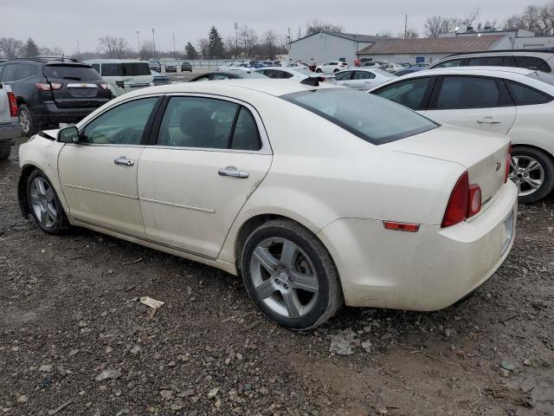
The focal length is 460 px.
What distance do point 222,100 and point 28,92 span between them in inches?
337

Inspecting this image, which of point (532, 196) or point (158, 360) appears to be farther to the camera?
point (532, 196)

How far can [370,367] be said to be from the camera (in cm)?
268

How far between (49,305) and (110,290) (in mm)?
435

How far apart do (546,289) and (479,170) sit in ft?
4.80

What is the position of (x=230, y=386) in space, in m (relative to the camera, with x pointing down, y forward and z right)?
(0.99, 2.55, -0.26)

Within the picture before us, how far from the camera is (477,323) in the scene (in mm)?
3020

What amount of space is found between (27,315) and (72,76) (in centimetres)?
863

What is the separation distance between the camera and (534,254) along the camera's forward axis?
4.03m

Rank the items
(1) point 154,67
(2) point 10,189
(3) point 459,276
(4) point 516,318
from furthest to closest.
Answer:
1. (1) point 154,67
2. (2) point 10,189
3. (4) point 516,318
4. (3) point 459,276

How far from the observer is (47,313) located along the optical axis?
10.9 feet

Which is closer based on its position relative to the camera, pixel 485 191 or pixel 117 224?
pixel 485 191

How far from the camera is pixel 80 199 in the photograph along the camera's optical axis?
4.16m

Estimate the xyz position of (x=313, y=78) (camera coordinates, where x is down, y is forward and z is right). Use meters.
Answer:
(-1.02, 3.61, 0.29)

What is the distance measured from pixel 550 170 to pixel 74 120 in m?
9.45

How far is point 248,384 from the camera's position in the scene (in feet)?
8.41

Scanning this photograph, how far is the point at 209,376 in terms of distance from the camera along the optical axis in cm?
263

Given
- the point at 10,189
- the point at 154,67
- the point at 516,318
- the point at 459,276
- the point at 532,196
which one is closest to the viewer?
the point at 459,276

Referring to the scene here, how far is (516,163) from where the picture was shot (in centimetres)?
530

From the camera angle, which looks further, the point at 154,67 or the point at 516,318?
the point at 154,67

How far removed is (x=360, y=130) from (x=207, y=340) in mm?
1652

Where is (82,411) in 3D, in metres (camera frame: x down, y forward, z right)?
(1.06, 2.41, -1.02)

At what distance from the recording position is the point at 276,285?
9.77 ft
